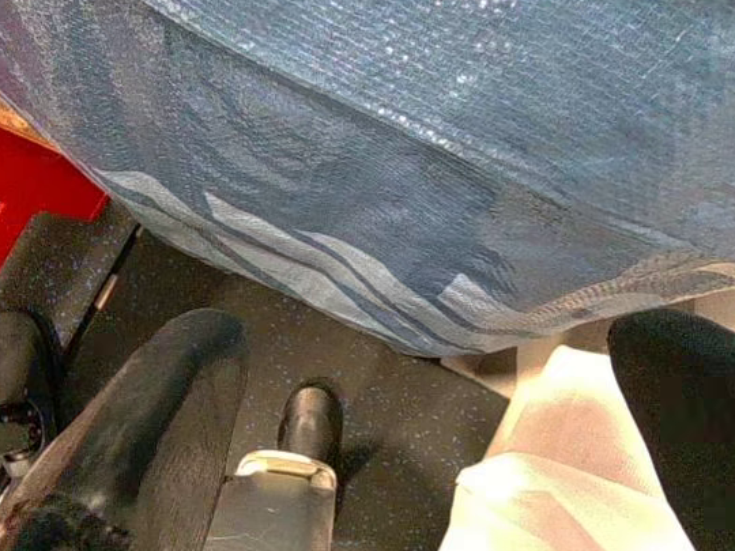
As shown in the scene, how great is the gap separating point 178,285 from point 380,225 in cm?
45.9

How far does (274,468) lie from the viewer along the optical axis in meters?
0.31

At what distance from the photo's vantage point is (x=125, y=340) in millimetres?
619

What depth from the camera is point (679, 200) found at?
147 millimetres

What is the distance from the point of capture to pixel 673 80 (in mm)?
119

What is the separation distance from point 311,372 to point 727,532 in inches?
22.36

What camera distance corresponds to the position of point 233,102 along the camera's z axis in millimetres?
178

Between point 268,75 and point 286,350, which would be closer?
point 268,75

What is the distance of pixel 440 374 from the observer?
0.63m

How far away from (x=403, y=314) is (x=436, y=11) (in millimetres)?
209

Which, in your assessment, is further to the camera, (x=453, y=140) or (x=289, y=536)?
(x=289, y=536)

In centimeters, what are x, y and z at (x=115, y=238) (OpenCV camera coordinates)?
(-28.6, -4.1, 61.8)

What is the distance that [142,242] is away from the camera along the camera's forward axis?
62.1cm

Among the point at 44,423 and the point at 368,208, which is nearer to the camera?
the point at 368,208

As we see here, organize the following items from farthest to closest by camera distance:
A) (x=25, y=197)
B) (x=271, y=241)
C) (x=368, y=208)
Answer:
1. (x=25, y=197)
2. (x=271, y=241)
3. (x=368, y=208)

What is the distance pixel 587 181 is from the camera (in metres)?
0.15

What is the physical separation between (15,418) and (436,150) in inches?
22.38

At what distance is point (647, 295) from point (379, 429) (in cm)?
44.0

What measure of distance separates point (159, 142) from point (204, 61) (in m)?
0.08

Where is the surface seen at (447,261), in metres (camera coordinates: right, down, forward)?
(0.032, -0.005, 0.222)

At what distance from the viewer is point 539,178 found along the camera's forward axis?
0.15 metres

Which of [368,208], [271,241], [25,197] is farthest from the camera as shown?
[25,197]

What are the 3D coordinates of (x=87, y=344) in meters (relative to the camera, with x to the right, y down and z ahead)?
(-0.319, 0.079, 0.618)
